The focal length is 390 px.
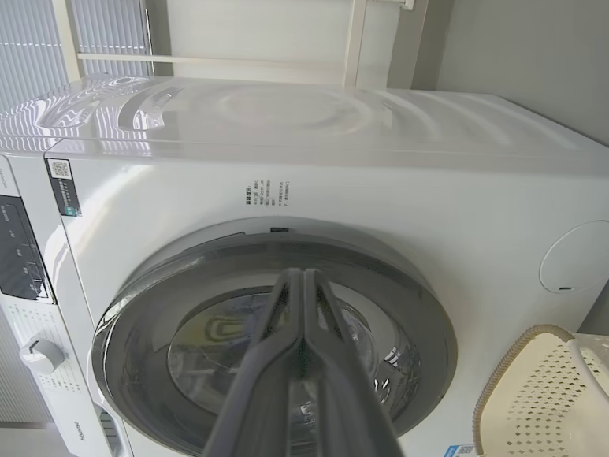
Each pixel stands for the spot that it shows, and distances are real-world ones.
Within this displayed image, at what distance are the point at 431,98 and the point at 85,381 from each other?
68.7cm

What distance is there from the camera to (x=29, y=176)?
1.203 ft

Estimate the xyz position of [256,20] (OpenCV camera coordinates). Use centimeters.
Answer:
(-12.9, -56.1, 101.6)

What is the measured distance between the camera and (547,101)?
60.5 cm

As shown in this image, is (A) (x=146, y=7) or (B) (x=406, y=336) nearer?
(B) (x=406, y=336)

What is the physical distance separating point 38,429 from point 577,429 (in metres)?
2.195

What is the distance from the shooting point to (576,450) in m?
0.546

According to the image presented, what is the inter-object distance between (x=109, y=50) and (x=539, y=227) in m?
1.132

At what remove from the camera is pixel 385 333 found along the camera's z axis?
0.466 m

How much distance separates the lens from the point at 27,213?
1.275 ft

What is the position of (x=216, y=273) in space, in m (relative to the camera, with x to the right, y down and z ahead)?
(-0.086, 0.044, 0.377)

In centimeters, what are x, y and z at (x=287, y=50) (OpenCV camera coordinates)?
(-4.8, -49.6, 105.8)

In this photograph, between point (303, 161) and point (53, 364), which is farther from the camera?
point (53, 364)

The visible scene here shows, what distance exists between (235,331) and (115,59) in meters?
0.923

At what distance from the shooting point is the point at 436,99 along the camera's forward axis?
25.05 inches

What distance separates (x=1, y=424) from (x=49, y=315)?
192.9 centimetres

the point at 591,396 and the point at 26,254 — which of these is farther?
the point at 591,396

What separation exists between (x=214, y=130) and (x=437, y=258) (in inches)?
11.48

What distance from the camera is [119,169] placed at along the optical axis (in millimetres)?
363

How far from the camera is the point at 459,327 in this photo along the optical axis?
0.496m

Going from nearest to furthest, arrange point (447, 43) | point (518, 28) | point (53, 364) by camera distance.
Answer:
point (53, 364) < point (518, 28) < point (447, 43)

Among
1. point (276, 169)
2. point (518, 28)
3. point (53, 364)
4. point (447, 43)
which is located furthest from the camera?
point (447, 43)

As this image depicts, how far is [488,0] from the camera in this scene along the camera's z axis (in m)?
0.767
